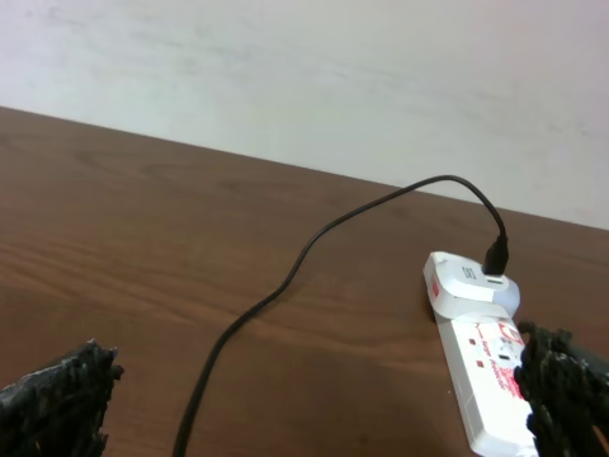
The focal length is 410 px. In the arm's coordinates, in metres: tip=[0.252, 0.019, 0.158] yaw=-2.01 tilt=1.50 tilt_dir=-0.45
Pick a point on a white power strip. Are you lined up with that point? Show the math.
White power strip: pixel (473, 298)
Going straight down, the gripper lands: below the picture
Error right in the picture: about 0.153 m
Error up in the picture: about 0.194 m
Picture right, in the arm's axes = (cos(yaw), sin(yaw)) = (cos(-2.01), sin(-2.01)) = (-0.425, -0.905)
Picture up, in the arm's axes = (-sin(yaw), cos(yaw)) = (0.905, -0.425)
Move = error right * picture right + error up * picture up = 0.153 * (-0.425, -0.905) + 0.194 * (0.905, -0.425) = (0.111, -0.221) m
Target = tip + move = (0.252, 0.019) + (0.111, -0.221) = (0.363, -0.202) m
Length of the move = sqrt(0.111^2 + (-0.221)^2) = 0.247 m
Lined up (within 0.02 m)? 0.247 >= 0.02, so no
